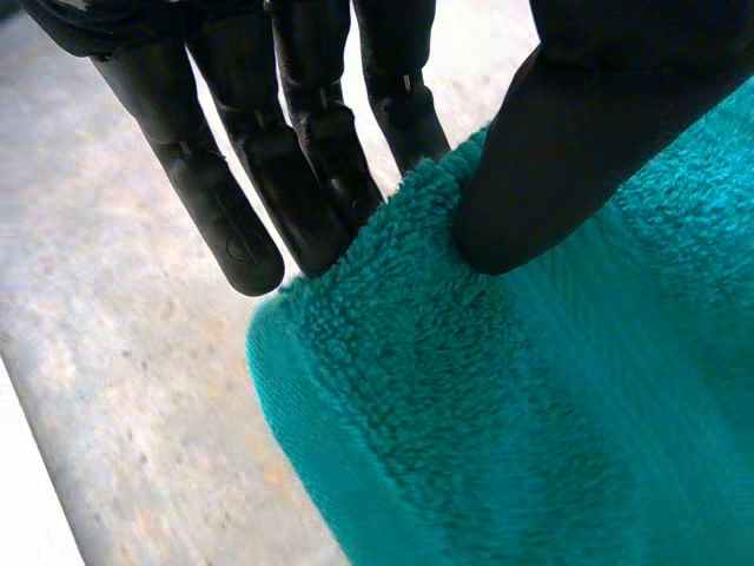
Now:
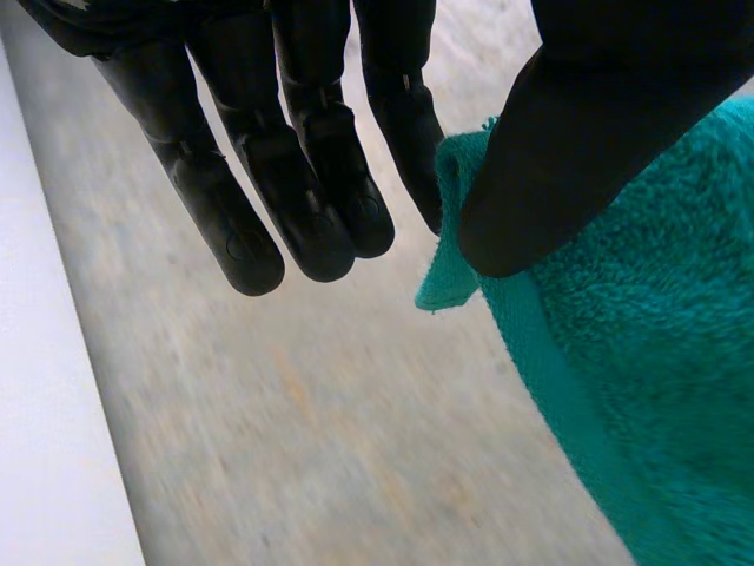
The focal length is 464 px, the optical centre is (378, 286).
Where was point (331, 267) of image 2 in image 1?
moved
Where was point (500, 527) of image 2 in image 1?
out of view
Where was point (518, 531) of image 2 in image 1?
out of view
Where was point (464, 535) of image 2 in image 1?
out of view
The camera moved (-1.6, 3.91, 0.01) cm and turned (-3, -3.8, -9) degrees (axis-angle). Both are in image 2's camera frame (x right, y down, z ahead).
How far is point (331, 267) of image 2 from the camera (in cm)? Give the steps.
In image 1: it moved, so can't triangulate
Estimated depth ≈ 12.4 cm
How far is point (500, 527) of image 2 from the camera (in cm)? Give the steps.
In image 1: out of view, so can't triangulate
Estimated depth ≈ 44.2 cm
